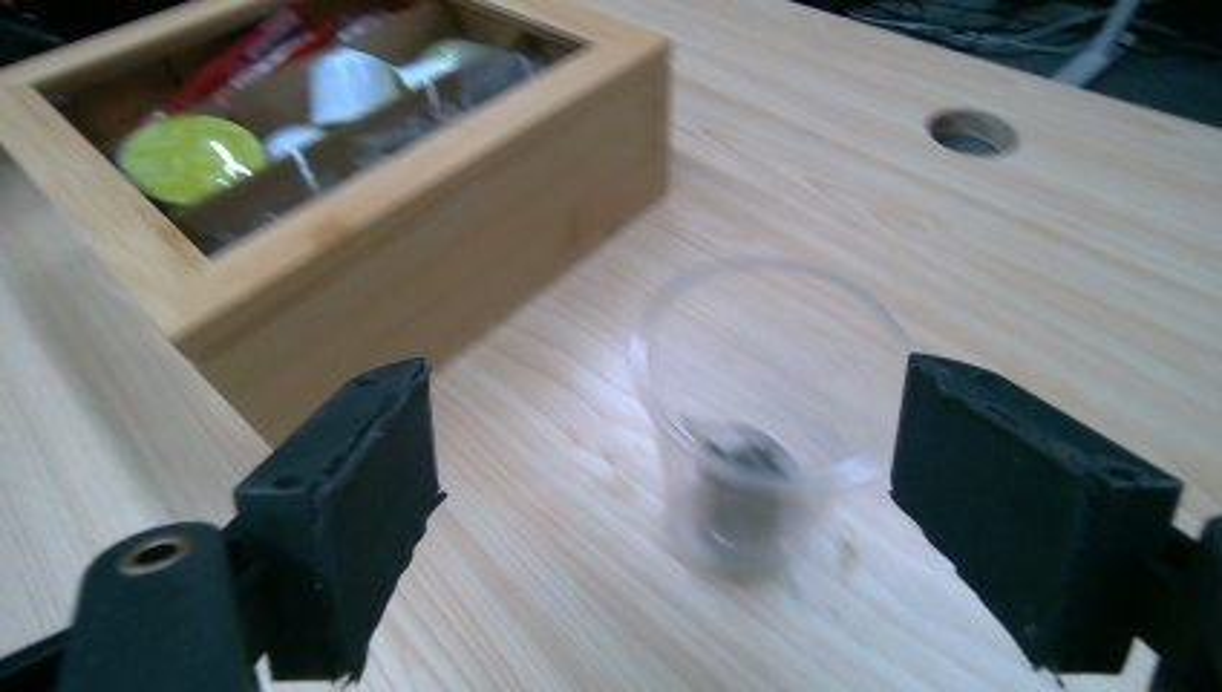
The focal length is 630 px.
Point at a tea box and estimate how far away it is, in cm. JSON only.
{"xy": [433, 217], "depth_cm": 23.1}
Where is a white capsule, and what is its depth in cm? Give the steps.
Location: (350, 85)
Edge pixels: (309, 86), (399, 86)
Apparent size = 399 − 309 = 90 px
Real size ≈ 4.3 cm
Distance = focal length × real size ÷ apparent size = 630 × 4.3 ÷ 90 = 30.1 cm
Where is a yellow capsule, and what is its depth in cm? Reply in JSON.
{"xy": [185, 157], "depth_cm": 26.8}
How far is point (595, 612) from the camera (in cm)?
21.0
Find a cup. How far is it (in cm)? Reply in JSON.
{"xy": [765, 413], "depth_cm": 19.6}
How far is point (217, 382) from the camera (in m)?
0.199
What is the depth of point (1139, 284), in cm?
28.8
